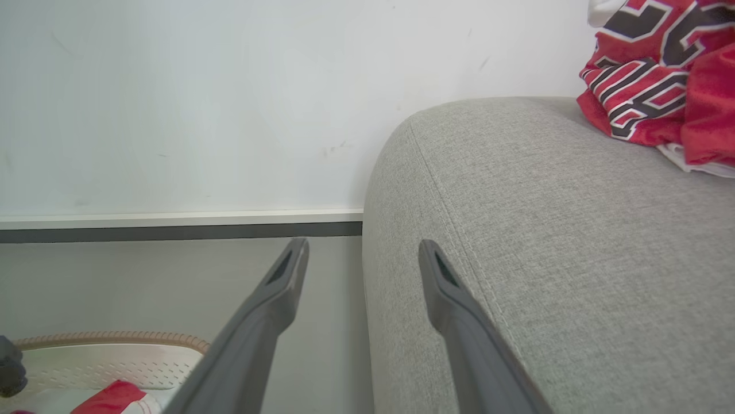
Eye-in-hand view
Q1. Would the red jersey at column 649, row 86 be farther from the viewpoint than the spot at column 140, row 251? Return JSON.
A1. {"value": false}

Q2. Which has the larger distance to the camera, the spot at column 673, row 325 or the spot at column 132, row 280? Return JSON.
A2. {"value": "spot at column 132, row 280"}

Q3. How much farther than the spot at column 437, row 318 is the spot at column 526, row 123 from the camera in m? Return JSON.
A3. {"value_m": 0.143}

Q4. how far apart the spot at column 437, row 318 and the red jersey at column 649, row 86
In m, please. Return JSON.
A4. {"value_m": 0.229}

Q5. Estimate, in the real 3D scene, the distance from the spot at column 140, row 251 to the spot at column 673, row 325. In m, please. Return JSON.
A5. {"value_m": 0.723}

